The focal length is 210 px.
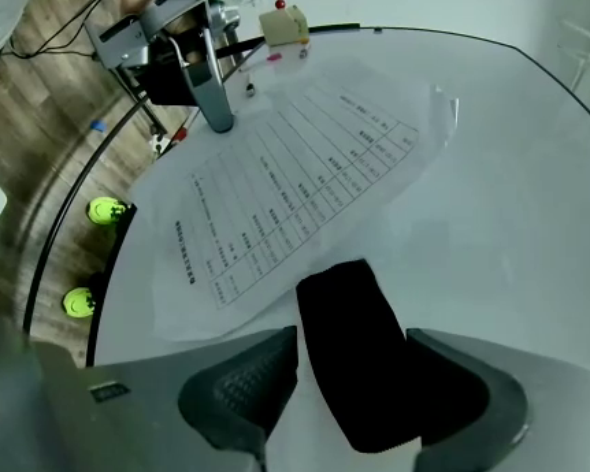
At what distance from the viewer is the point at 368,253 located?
14.9 cm

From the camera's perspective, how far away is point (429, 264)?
13.1 cm

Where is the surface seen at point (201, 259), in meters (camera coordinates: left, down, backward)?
(0.089, 0.022, -0.196)

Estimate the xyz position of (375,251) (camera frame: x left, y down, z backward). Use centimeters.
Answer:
(-6.1, 1.2, -14.9)

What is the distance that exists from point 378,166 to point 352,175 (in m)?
0.028

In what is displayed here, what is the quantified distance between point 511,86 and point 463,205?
368 millimetres

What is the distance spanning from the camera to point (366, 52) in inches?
13.70

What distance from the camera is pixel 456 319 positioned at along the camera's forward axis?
11.0 centimetres

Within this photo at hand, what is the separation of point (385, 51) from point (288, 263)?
1.689 feet

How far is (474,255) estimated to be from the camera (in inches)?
4.79

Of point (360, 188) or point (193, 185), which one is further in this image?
point (193, 185)

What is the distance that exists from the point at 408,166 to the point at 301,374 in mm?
198

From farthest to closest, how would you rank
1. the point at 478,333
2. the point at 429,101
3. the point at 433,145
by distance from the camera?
the point at 429,101 → the point at 433,145 → the point at 478,333

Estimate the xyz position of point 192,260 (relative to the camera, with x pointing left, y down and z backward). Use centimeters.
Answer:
(10.0, 2.4, -20.0)

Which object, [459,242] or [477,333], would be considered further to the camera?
[459,242]

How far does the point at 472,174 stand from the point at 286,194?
0.187m

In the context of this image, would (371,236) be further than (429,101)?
No

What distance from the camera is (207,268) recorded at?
0.190 meters

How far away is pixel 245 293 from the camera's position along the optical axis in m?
0.167

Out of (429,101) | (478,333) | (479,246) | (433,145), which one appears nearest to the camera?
(478,333)

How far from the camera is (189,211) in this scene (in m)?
0.229

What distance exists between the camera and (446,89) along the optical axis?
221mm

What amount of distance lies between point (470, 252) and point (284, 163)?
194 mm
